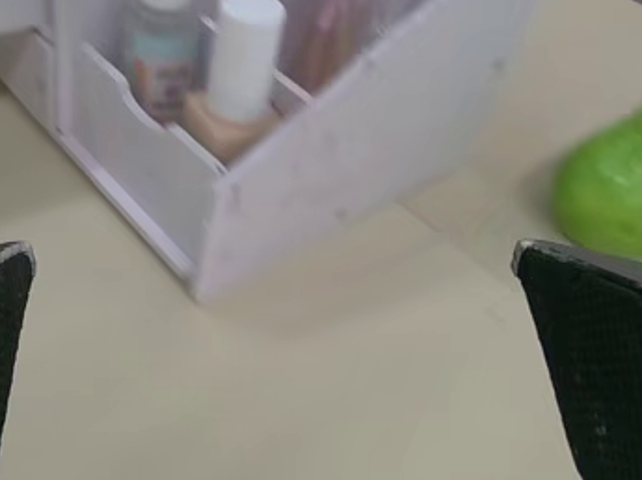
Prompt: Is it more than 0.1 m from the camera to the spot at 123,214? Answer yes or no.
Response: Yes

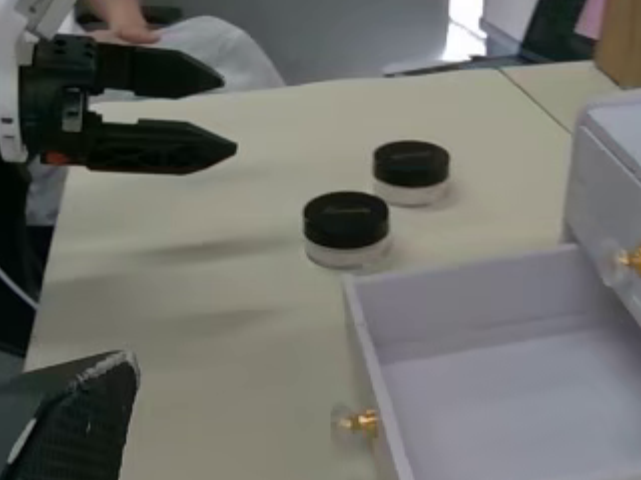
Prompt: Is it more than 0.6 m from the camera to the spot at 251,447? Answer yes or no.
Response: No

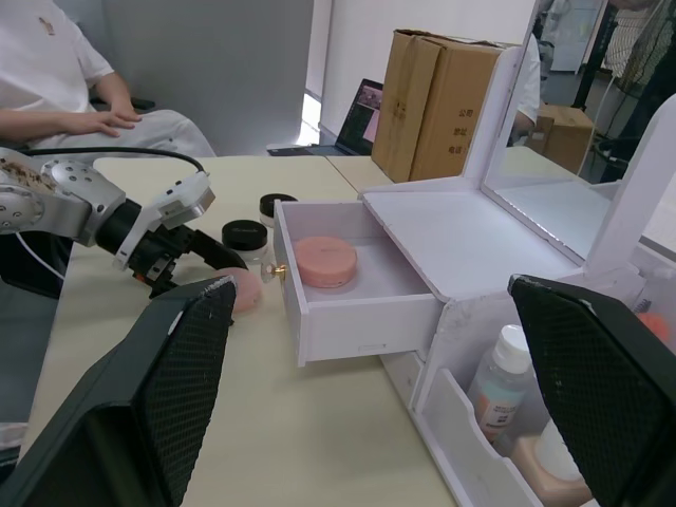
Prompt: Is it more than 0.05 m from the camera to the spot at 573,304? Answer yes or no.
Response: Yes

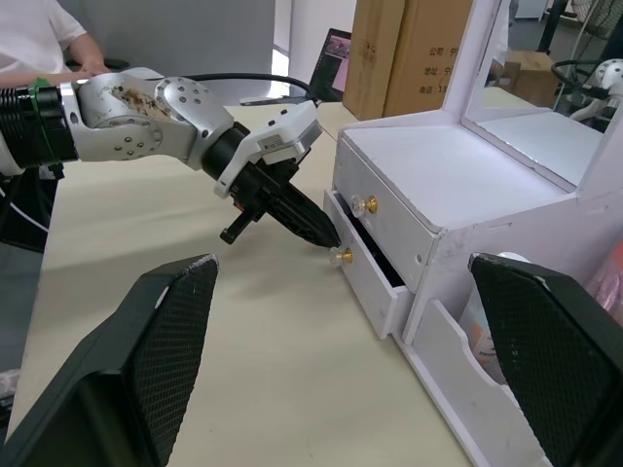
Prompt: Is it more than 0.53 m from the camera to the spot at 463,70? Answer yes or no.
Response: No

